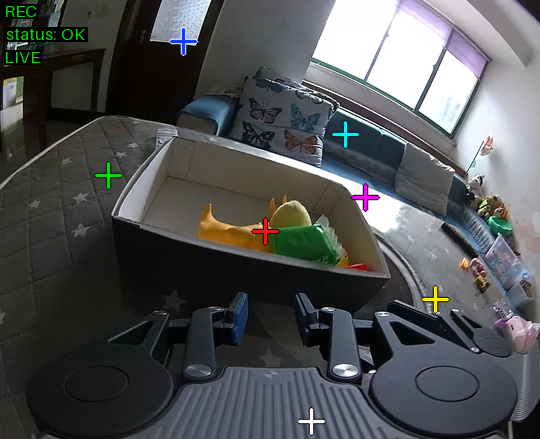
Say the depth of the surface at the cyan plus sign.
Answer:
approximately 71.6 inches
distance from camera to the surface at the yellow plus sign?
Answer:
approximately 14.0 inches
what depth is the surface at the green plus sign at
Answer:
approximately 13.1 inches
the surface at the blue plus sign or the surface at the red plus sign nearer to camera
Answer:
the surface at the red plus sign
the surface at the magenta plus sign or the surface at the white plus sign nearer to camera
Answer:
the surface at the white plus sign
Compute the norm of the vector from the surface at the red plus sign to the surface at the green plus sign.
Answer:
approximately 10.7 inches
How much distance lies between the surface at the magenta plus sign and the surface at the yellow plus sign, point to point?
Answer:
approximately 11.9 inches
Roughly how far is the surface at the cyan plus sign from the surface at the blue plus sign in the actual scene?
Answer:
approximately 66.2 inches
